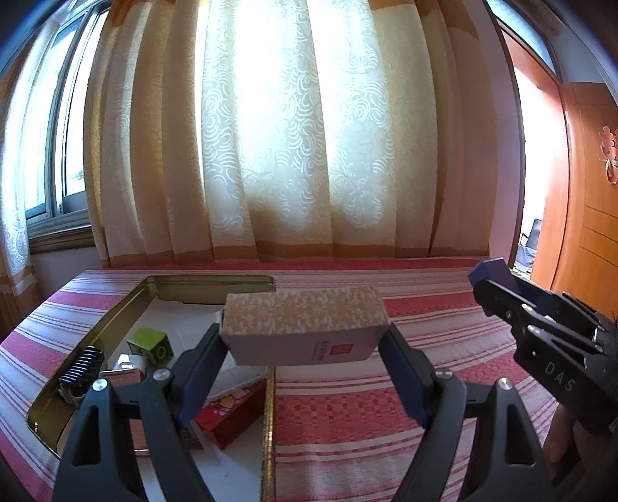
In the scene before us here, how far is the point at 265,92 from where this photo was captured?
378 mm

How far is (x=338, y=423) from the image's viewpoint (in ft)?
0.528

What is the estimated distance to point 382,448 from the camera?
134 millimetres

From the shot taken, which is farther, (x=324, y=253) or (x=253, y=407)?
(x=324, y=253)

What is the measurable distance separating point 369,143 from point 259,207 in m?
0.265

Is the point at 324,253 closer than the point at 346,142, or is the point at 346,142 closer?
the point at 346,142

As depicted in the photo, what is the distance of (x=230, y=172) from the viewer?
15.77 inches

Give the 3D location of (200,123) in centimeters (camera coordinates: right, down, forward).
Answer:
(-20.1, -27.8, 37.4)

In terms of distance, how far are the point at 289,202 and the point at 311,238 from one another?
9.0cm

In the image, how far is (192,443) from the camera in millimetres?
118

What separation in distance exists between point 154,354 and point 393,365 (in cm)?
21.2

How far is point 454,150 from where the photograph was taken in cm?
42.3

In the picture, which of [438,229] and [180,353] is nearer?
[180,353]

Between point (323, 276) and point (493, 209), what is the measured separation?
551 mm

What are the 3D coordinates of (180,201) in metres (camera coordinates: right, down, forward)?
(-0.243, -0.126, 0.415)

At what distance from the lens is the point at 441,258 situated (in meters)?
0.539

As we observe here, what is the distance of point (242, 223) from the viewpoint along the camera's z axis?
0.451 metres
